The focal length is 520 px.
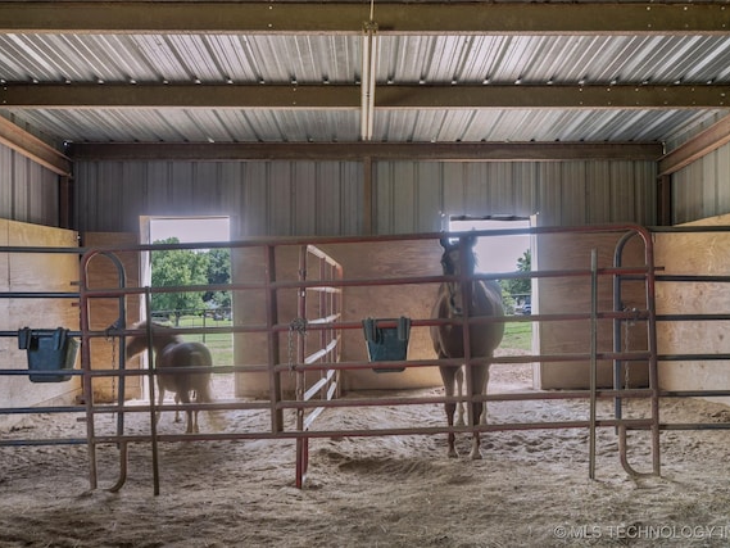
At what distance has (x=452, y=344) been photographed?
4.45 meters

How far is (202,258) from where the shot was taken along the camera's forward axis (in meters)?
24.0

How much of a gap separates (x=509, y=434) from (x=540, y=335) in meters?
3.27

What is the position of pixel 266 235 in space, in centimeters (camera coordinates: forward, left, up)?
(817, 155, 61)

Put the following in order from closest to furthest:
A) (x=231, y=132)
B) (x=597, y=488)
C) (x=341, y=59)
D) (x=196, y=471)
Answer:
(x=597, y=488), (x=196, y=471), (x=341, y=59), (x=231, y=132)

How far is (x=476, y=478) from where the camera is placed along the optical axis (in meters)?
3.59

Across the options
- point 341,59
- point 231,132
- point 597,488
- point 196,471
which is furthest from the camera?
point 231,132

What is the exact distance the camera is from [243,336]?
7.83m

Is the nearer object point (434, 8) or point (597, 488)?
point (597, 488)

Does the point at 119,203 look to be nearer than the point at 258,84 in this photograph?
No

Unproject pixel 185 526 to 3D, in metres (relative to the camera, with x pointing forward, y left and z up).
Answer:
(2.81, 0.97, -1.36)

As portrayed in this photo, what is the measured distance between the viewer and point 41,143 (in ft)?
23.5

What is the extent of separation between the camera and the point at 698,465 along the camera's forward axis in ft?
12.4

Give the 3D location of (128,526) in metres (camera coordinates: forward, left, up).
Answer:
(2.83, 1.28, -1.37)

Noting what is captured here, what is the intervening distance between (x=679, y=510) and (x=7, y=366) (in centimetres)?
644

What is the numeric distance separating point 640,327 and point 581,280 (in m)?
1.13

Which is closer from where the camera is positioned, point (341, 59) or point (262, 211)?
point (341, 59)

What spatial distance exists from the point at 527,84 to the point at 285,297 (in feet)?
14.6

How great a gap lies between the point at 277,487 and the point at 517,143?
660cm

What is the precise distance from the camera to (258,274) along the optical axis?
784 cm

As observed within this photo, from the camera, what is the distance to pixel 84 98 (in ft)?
19.9

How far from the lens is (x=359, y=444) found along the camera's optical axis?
451cm

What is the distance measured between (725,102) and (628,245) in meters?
2.63
